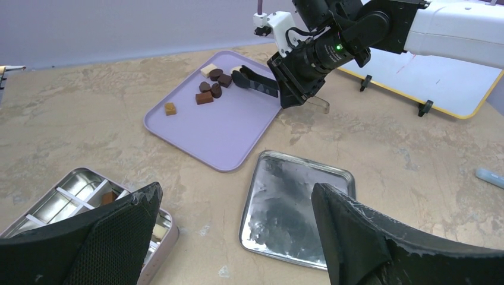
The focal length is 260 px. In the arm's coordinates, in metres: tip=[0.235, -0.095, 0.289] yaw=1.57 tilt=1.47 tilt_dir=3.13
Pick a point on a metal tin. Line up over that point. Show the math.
Metal tin: pixel (71, 193)
Where the gripper would land: (231, 275)
Error right in the picture ≈ -0.250 m
Error up in the picture ≈ 0.102 m
Picture right, in the arm's axes = (cos(yaw), sin(yaw)) = (cos(1.57), sin(1.57)) = (0.001, 1.000)
Picture up, in the arm's axes = (-sin(yaw), cos(yaw)) = (-1.000, 0.001)
Move = error right · picture right + error up · picture up = -0.250 · (0.001, 1.000) + 0.102 · (-1.000, 0.001) = (-0.102, -0.250) m
New position = tip + move = (0.235, -0.095) + (-0.102, -0.250) = (0.133, -0.345) m
Distance to move = √((-0.102)² + (-0.250)²) = 0.270 m
Lined up already (within 0.02 m)? 0.270 ≥ 0.02, so no
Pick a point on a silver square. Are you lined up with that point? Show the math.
Silver square: pixel (290, 208)
Where the gripper would land: (231, 275)
Error right in the picture ≈ 0.095 m
Error up in the picture ≈ 0.105 m
Picture right, in the arm's axes = (cos(yaw), sin(yaw)) = (cos(1.57), sin(1.57)) = (0.001, 1.000)
Picture up, in the arm's axes = (-sin(yaw), cos(yaw)) = (-1.000, 0.001)
Move = error right · picture right + error up · picture up = 0.095 · (0.001, 1.000) + 0.105 · (-1.000, 0.001) = (-0.105, 0.095) m
New position = tip + move = (0.235, -0.095) + (-0.105, 0.095) = (0.130, 0.000) m
Distance to move = √((-0.105)² + 0.095²) = 0.142 m
Lined up (within 0.02 m)? 0.142 ≥ 0.02, so no
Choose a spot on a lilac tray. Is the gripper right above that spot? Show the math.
Lilac tray: pixel (226, 130)
Where the gripper would land: (231, 275)
Error right in the picture ≈ -0.026 m
Error up in the picture ≈ 0.264 m
Picture right, in the arm's axes = (cos(yaw), sin(yaw)) = (cos(1.57), sin(1.57)) = (0.001, 1.000)
Picture up, in the arm's axes = (-sin(yaw), cos(yaw)) = (-1.000, 0.001)
Move = error right · picture right + error up · picture up = -0.026 · (0.001, 1.000) + 0.264 · (-1.000, 0.001) = (-0.264, -0.026) m
New position = tip + move = (0.235, -0.095) + (-0.264, -0.026) = (-0.029, -0.121) m
Distance to move = √((-0.264)² + (-0.026)²) = 0.265 m
Lined up (within 0.02 m)? 0.265 ≥ 0.02, so no
